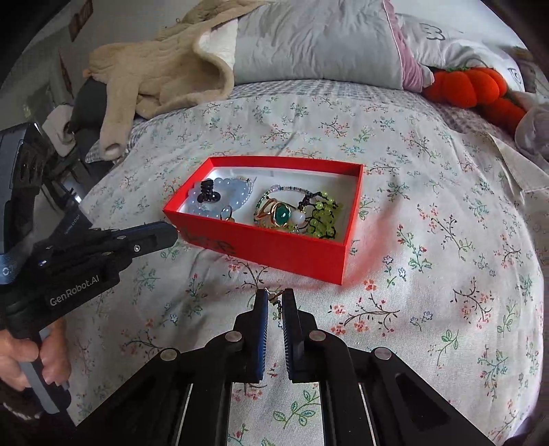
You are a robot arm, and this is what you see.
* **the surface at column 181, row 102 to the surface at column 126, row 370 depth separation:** 36.0 cm
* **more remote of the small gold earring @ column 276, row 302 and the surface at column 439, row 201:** the surface at column 439, row 201
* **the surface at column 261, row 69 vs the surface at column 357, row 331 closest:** the surface at column 357, row 331
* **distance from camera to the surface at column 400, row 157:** 27.9 cm
